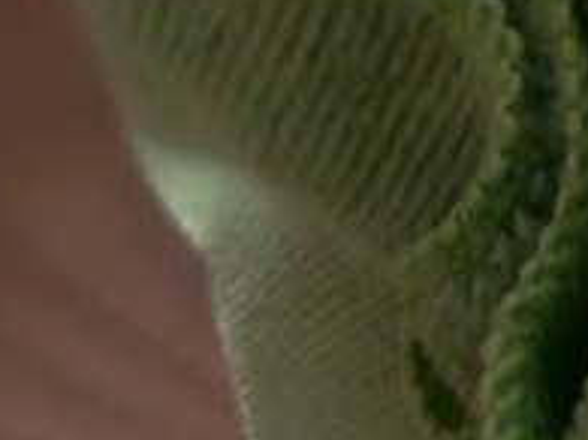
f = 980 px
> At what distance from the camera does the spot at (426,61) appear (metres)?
It's about 0.090 m away.
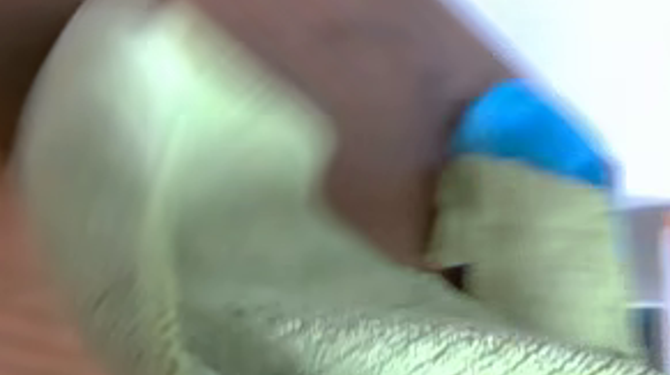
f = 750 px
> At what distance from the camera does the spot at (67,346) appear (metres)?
It's about 0.291 m away.
